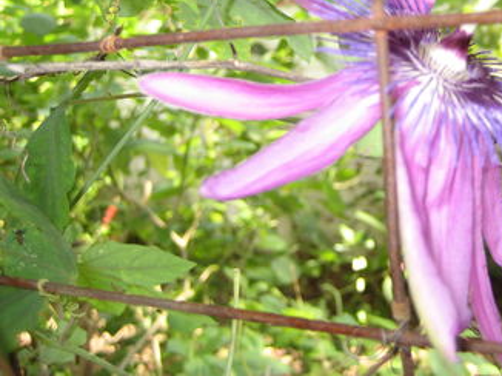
Identify whichever of the green leaf at (51, 167) and the narrow pointed petal at (424, 268) lies farther from the camera.
Answer:
The green leaf
Please compute the straight-line distance between the green leaf at (51, 167) and the spot at pixel (207, 100). Spell it out.
Answer:
Twelve centimetres
At what distance from the camera does the spot at pixel (448, 74) appear? Spell it out.
Answer:
Thirty-two centimetres
please estimate depth for the purple passionflower bloom at (427, 131)
Spell it out.
Answer:
Thirty centimetres
How far away from the viewer does the spot at pixel (207, 100) sit? Spell it out.
Answer:
Twenty-eight centimetres
